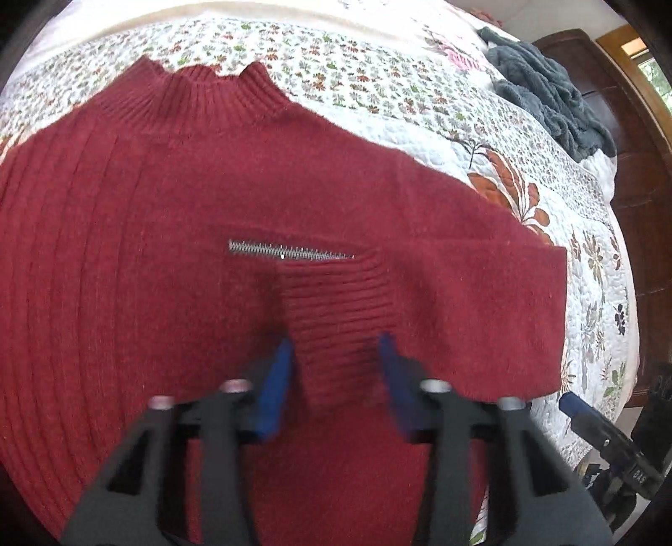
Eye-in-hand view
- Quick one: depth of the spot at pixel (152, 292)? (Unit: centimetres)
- roughly 10.0 cm
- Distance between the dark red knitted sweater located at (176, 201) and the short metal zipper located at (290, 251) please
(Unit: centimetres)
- roughly 6.9 cm
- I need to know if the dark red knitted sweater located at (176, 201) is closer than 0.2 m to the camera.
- yes
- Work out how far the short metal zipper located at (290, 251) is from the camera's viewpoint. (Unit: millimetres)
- roughly 132 mm
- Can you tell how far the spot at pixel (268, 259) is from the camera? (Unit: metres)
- roughly 0.127 m
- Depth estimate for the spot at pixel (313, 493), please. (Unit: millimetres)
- roughly 105 mm
